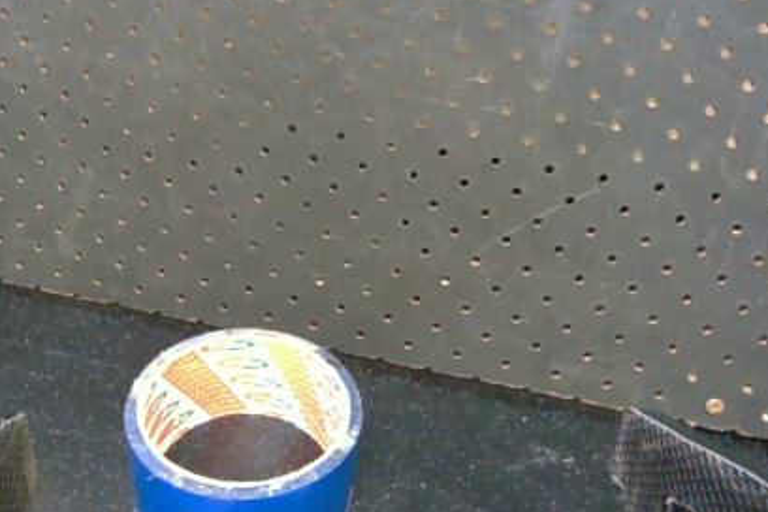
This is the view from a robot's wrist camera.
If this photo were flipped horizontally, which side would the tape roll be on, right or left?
Right.
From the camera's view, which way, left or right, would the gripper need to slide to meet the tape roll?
Left.
